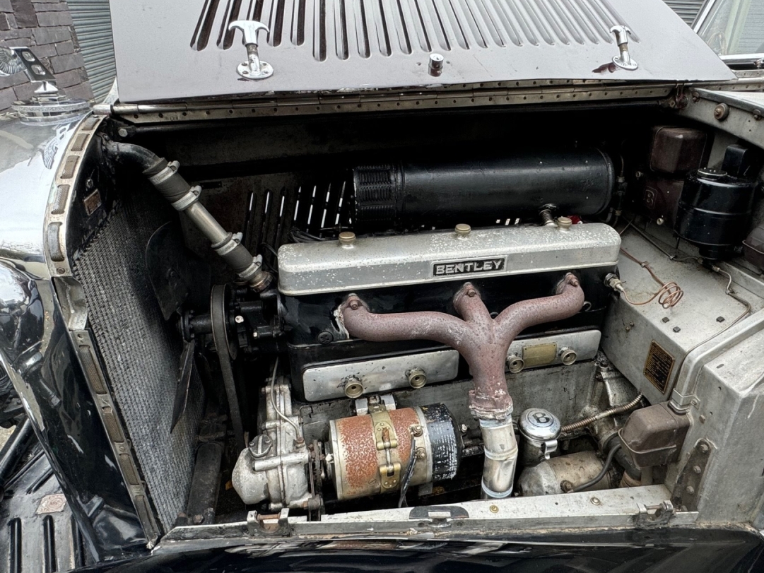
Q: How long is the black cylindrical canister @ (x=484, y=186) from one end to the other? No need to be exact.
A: 0.5 metres
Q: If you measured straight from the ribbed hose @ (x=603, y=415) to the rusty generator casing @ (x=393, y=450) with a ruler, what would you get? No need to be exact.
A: 0.5 metres
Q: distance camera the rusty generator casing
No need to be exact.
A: 1.2 metres
